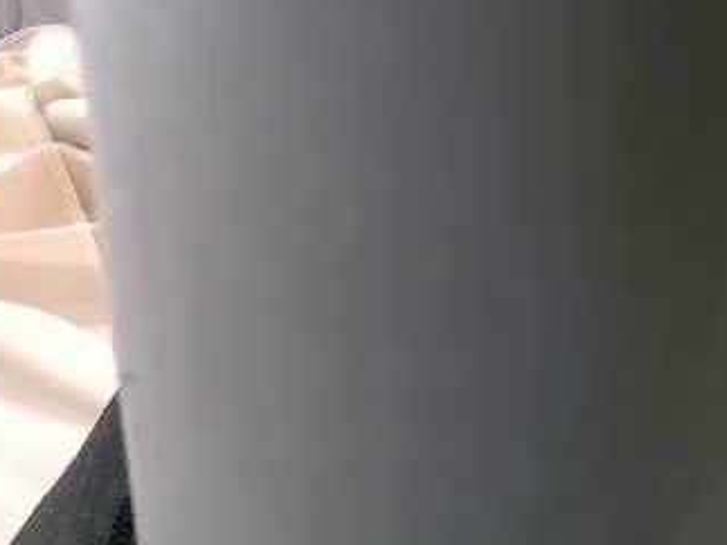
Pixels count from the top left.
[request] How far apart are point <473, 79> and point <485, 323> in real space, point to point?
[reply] ~1.3cm
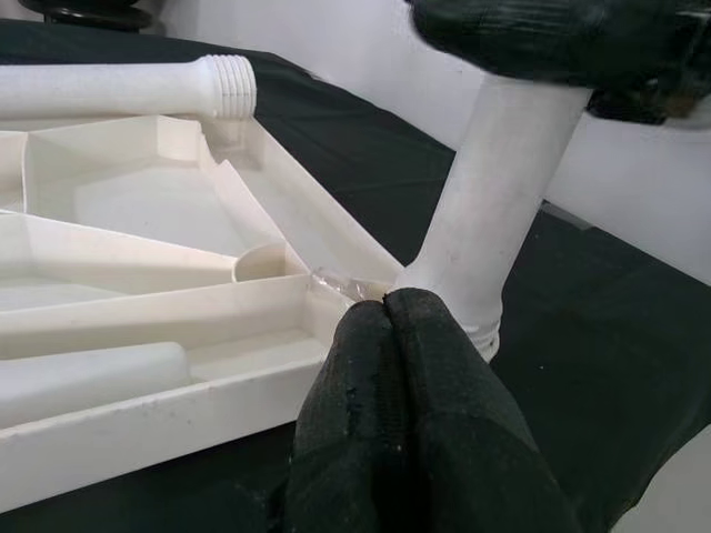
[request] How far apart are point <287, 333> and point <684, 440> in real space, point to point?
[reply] ~24.2cm
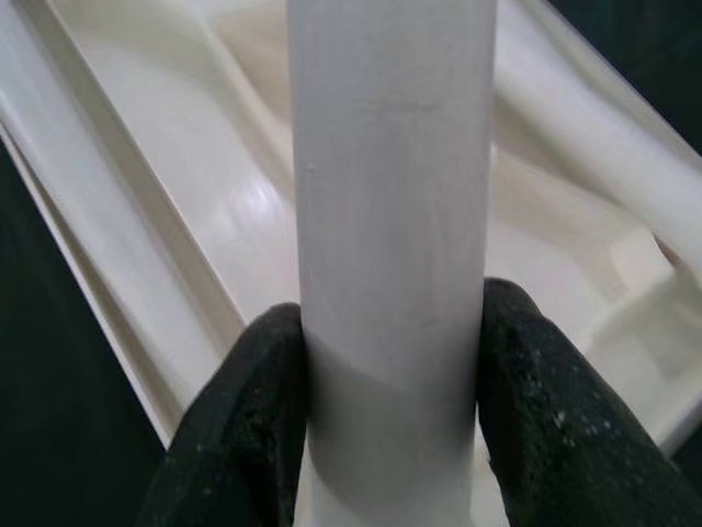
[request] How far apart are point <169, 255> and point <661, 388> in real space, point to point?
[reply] ~26.0cm
